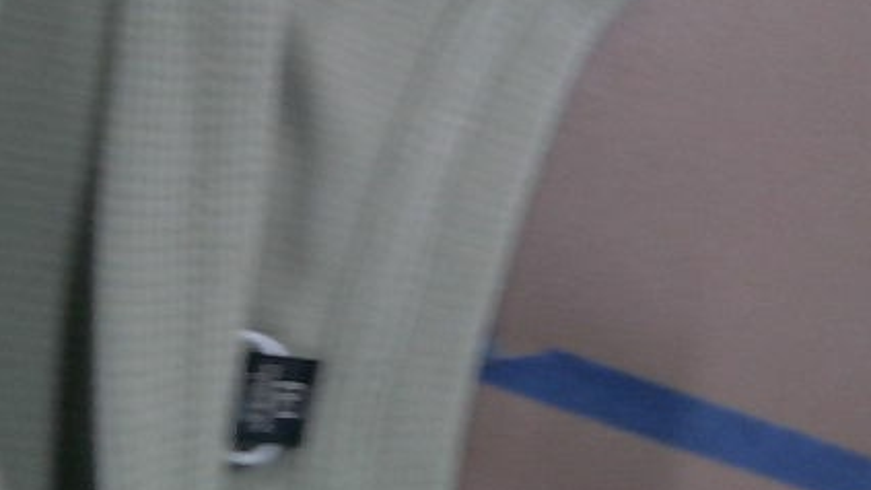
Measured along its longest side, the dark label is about 1.4 centimetres.
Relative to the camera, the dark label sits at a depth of 15.0 centimetres.
